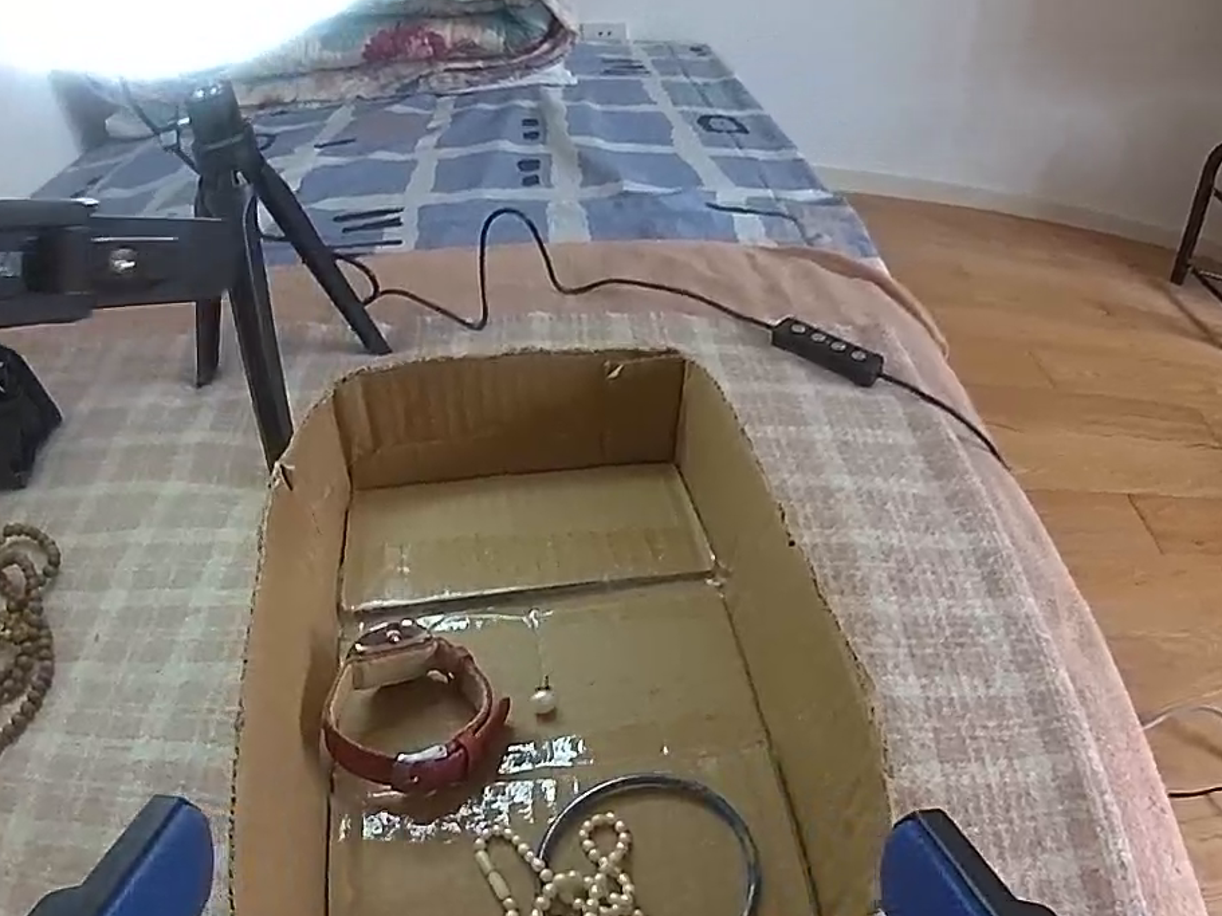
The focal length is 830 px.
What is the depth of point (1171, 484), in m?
0.874
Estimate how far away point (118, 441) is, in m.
0.431
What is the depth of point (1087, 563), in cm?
78.0
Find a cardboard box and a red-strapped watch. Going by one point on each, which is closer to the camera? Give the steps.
Cardboard box: at (581, 521), depth ≈ 35.7 cm
Red-strapped watch: at (395, 653), depth ≈ 28.7 cm
Compare the depths: 28.7 < 35.7
Closer: red-strapped watch
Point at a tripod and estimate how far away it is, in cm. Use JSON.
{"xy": [231, 162], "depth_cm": 33.8}
